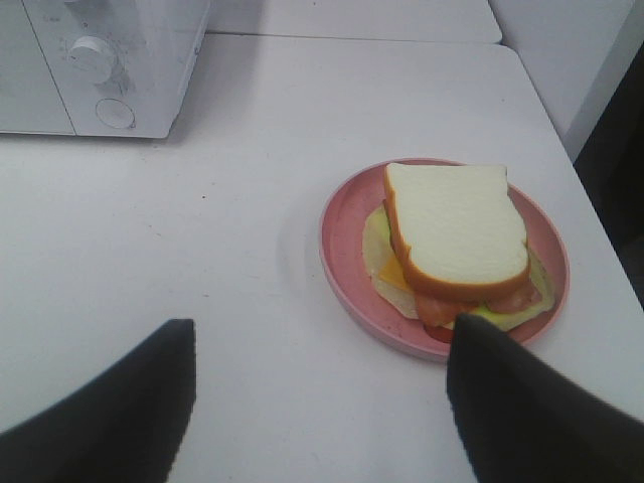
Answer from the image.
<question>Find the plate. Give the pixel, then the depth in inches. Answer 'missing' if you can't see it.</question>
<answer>(340, 232), 17.7 inches</answer>
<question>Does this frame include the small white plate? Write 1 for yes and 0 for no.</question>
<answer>0</answer>
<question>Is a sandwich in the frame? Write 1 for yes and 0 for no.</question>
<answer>1</answer>
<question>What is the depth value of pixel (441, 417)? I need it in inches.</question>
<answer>It's about 14.1 inches away.</answer>
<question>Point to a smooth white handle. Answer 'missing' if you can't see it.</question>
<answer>missing</answer>
